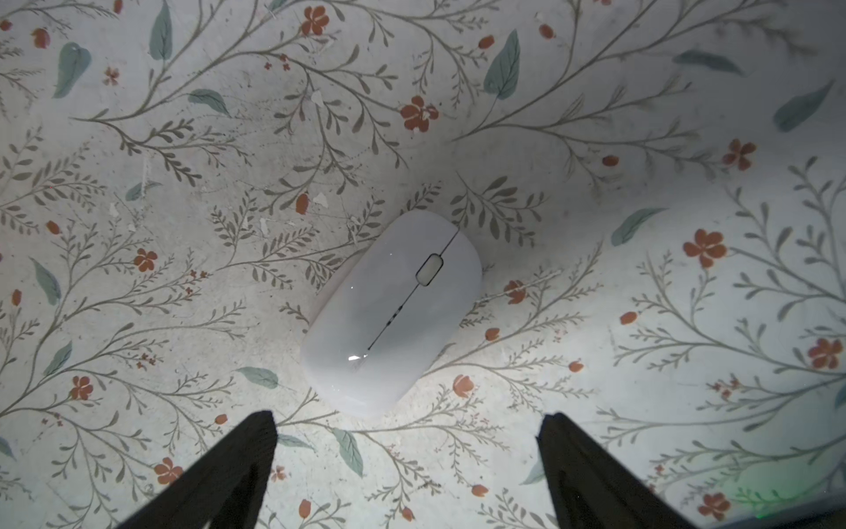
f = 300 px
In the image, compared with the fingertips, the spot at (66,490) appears lower.
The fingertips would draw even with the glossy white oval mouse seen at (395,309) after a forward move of 54mm.
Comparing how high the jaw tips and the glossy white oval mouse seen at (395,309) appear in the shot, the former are lower.
